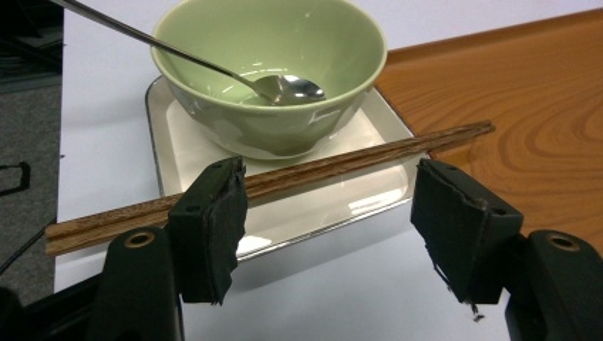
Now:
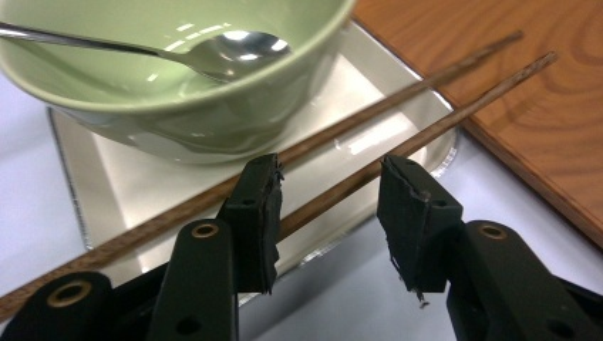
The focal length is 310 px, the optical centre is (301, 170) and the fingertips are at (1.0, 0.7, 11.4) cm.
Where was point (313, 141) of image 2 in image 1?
[331, 160]
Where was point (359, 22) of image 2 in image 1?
[377, 88]
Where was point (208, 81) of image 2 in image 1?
[261, 102]
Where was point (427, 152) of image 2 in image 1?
[401, 193]
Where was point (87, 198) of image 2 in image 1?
[163, 162]
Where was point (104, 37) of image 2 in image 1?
[201, 57]
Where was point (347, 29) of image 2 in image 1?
[369, 91]
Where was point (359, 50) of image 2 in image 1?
[373, 108]
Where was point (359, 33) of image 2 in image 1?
[376, 96]
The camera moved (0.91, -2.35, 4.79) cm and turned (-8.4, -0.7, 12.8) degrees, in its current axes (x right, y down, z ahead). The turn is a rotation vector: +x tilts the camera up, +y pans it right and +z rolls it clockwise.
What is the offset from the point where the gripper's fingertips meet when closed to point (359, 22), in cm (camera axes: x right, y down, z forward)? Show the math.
Same point in image 1: (377, 88)
Lens distortion: small
Without the rotation = (377, 88) rotated by (8.4, 0.7, -12.8) degrees = (359, 21)
Disparity in y = 21 − 22 = -1 px, too small to triangulate
Depth ≈ 16.3 cm
Right of the camera = (x − centre x) × depth / focal length = (359 − 301) × 16.3 / 310 = 3.0 cm
Down from the camera = (y − centre y) × depth / focal length = (22 − 170) × 16.3 / 310 = -7.8 cm
Offset = (right, down, depth) − fingertips = (3.0, -7.8, 16.3) − (1.0, 0.7, 11.4) = (2.0, -8.5, 4.9) cm
Between the fingers? no
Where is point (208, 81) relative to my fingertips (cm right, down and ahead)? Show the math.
Same point in image 1: (261, 102)
Lens distortion: small
Without the rotation = (261, 102) rotated by (8.4, 0.7, -12.8) degrees = (243, 64)
Disparity in x = 243 − 208 = 35 px
Pixels from centre = 243 − 301 = -58 px
Depth = (focal length × move right − pixels from centre × move ahead) / disparity = (310 × 0.91 − (-58) × 4.79) / 35 = (282.1 − (-277.82)) / 35 = 559.92 / 35 = 16.0 cm
Right of the camera = (x − centre x) × depth / focal length = (208 − 301) × 16.0 / 310 = -4.8 cm
Down from the camera = (y − centre y) × depth / focal length = (81 − 170) × 16.0 / 310 = -4.6 cm
Offset = (right, down, depth) − fingertips = (-4.8, -4.6, 16.0) − (1.0, 0.7, 11.4) = (-5.8, -5.3, 4.6) cm
Between the fingers? no
